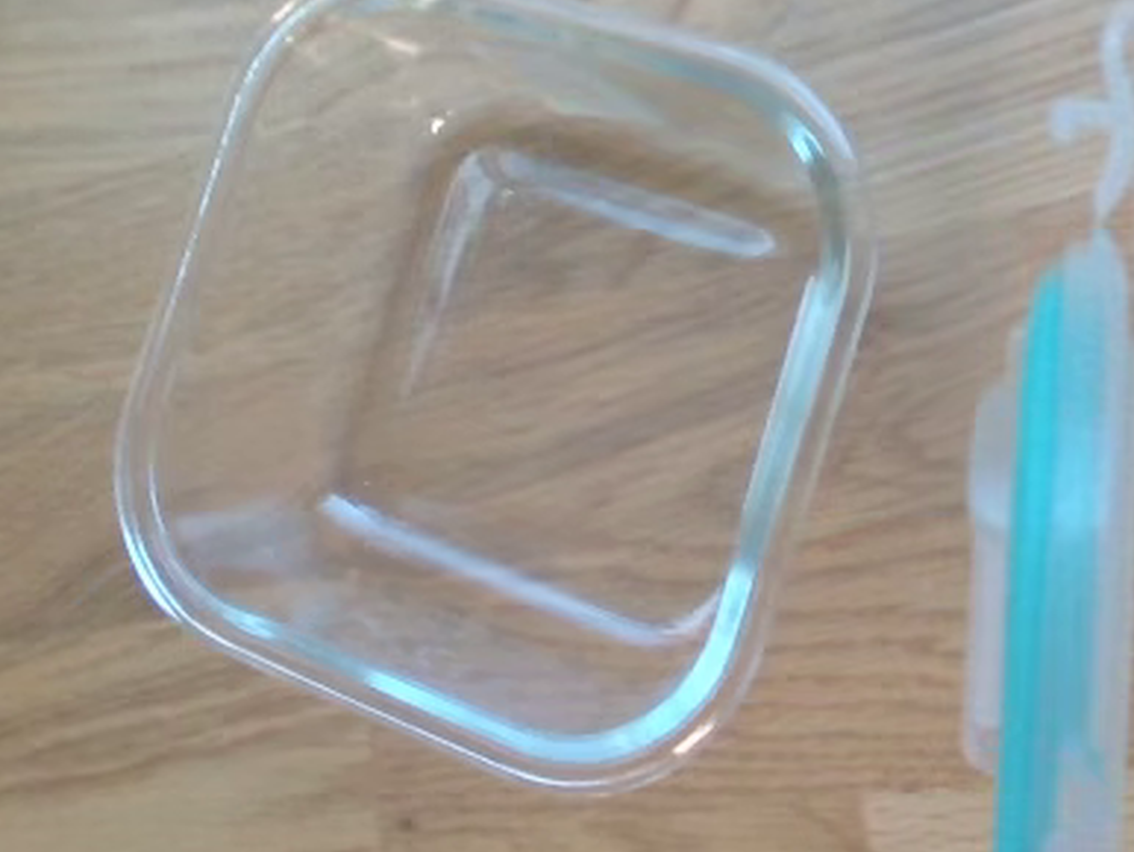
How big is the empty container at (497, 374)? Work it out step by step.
True size ≈ 15.2 cm
Edge pixels: (382, 718), (607, 12)
Size in the image = sqrt((607 - 382)^2 + (718 - 12)^2) = 741 px
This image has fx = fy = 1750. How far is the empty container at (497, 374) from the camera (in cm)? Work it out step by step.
Distance from the camera = focal length * true size / size in the image = 1750 * 15.2 / 741 = 35.9 cm
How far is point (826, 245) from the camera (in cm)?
34.4
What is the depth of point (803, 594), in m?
0.337
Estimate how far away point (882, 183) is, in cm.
34.3
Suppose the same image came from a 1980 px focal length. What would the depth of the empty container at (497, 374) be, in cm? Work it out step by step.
Distance from the camera = focal length * true size / size in the image = 1980 * 15.2 / 741 = 40.6 cm
